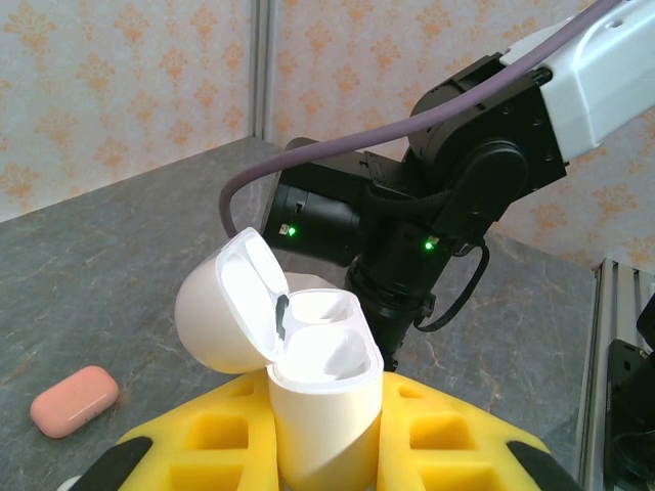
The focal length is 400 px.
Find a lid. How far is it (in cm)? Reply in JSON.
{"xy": [232, 299], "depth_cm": 6.3}
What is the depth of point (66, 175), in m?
0.605
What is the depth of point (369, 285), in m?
0.271
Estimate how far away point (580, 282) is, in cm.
59.0
